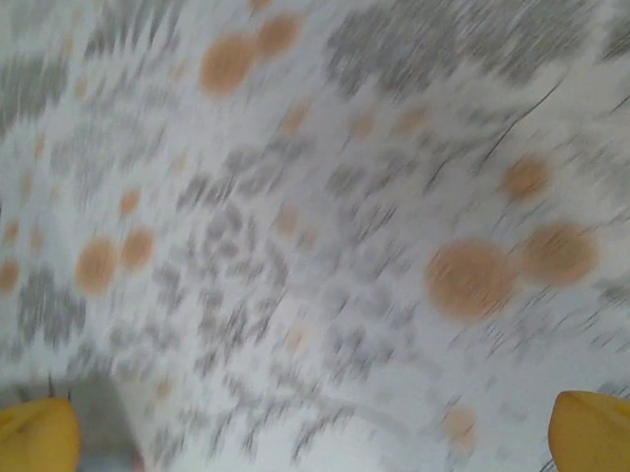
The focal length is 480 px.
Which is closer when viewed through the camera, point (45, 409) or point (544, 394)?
point (45, 409)

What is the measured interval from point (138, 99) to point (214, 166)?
105 millimetres

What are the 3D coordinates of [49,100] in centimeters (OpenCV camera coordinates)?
(-23.7, -12.1, 41.8)

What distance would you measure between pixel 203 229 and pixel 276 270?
6.3 cm

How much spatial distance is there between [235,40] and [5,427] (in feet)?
1.003

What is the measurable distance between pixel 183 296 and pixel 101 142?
15.7 centimetres

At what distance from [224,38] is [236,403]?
24.6 cm

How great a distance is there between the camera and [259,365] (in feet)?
0.874

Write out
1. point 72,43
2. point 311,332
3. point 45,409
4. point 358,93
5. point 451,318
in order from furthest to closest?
1. point 72,43
2. point 358,93
3. point 311,332
4. point 451,318
5. point 45,409

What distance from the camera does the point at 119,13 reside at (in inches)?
15.74

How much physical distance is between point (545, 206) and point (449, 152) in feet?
0.177

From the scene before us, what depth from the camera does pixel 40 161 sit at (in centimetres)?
40.4

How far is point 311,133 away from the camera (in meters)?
0.285

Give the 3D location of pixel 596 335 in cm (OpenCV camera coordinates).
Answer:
(11.8, 4.2, 19.9)

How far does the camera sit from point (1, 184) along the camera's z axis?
16.66 inches

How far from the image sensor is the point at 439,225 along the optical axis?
23.9 cm

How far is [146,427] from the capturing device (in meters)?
0.292

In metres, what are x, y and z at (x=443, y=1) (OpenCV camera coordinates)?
(0.072, -0.131, 0.266)

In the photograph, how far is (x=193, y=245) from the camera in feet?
1.007

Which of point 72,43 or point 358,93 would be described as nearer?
point 358,93

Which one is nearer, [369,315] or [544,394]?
[544,394]

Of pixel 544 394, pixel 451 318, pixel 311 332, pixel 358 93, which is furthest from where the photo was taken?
pixel 358 93

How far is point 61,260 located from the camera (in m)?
0.362
